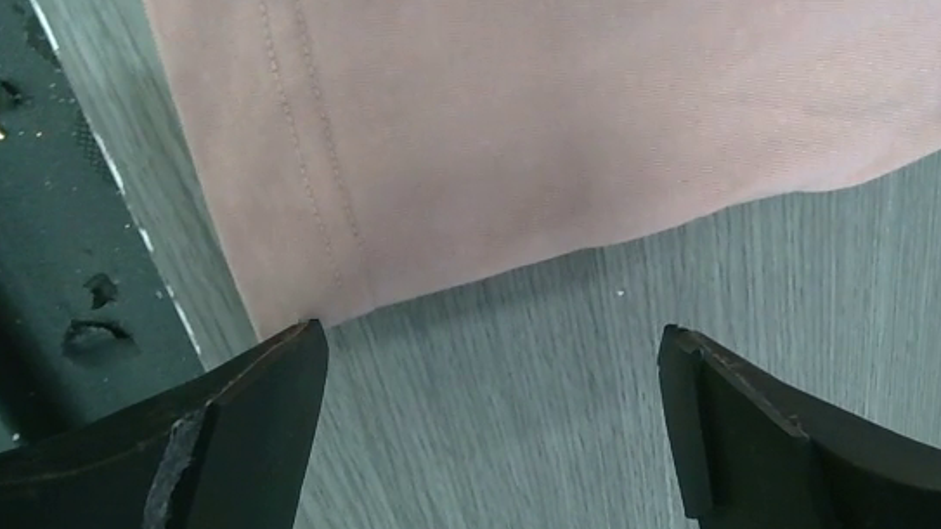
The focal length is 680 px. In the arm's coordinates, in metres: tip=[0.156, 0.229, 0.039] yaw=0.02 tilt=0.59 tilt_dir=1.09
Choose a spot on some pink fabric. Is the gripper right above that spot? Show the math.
Pink fabric: at (456, 65)
Where the gripper would land: (462, 295)
Offset right in the picture ≈ -0.003 m
Offset up in the picture ≈ 0.058 m
Picture right, in the arm's axes = (cos(yaw), sin(yaw)) = (cos(0.02), sin(0.02)) = (1.000, 0.020)
Picture up, in the arm's axes = (-sin(yaw), cos(yaw)) = (-0.020, 1.000)
Move = offset right × picture right + offset up × picture up = -0.003 × (1.000, 0.020) + 0.058 × (-0.020, 1.000) = (-0.004, 0.058) m
Target = tip + move = (0.156, 0.229) + (-0.004, 0.058) = (0.152, 0.287) m
Length of the move = √((-0.004)² + 0.058²) = 0.058 m
Lined up (within 0.02 m)? 0.058 ≥ 0.02, so no
